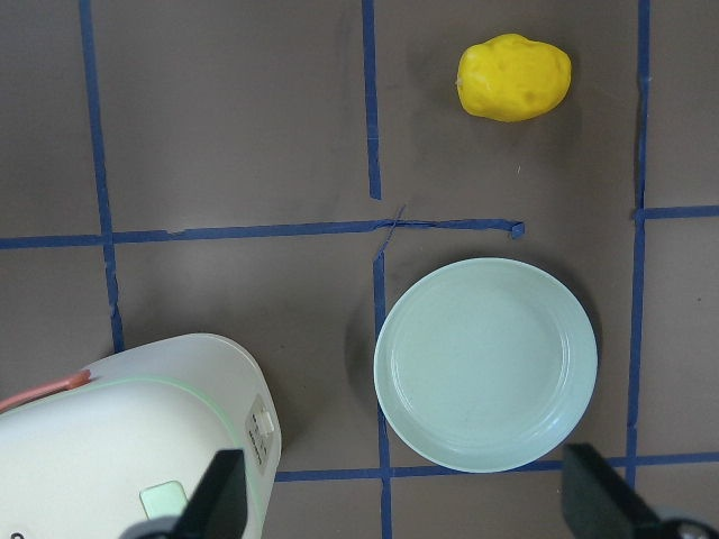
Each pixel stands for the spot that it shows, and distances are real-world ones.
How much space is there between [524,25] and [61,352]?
1.690ft

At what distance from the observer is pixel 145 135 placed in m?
0.460

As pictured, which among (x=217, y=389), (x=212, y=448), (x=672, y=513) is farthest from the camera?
(x=672, y=513)

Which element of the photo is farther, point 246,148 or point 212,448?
point 246,148

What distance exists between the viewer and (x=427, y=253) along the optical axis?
0.476m

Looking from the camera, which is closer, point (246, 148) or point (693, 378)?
point (246, 148)

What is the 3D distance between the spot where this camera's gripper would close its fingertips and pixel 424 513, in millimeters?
401

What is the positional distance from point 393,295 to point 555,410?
0.186 metres

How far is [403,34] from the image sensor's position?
0.448 metres

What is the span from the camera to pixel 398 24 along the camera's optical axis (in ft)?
1.465

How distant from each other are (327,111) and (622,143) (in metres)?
0.264

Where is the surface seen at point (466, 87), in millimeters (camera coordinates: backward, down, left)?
(-417, -144, -81)

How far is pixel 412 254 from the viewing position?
1.562ft

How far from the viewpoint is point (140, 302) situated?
482 millimetres

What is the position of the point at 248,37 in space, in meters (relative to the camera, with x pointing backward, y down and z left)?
(-0.448, -0.197, 0.101)

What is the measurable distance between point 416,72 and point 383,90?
0.032 m

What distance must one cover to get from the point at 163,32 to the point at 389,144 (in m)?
0.217

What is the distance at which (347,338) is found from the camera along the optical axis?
1.600ft

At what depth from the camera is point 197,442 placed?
0.315 m

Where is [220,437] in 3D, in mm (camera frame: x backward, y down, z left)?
(-328, 109, 92)

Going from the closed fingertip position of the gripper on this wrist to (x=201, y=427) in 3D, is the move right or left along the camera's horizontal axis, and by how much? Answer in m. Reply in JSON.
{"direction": "left", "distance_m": 0.113}

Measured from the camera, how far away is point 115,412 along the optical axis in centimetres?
30.9

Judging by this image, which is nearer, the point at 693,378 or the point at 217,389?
the point at 217,389

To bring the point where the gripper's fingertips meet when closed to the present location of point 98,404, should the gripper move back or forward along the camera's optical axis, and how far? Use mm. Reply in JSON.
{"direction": "forward", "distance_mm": 152}

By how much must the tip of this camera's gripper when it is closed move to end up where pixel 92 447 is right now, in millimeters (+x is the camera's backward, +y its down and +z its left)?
(-145, 47, 172)

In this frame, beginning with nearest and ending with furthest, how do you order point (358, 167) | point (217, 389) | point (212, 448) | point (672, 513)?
point (212, 448) < point (217, 389) < point (358, 167) < point (672, 513)

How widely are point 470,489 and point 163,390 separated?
325 mm
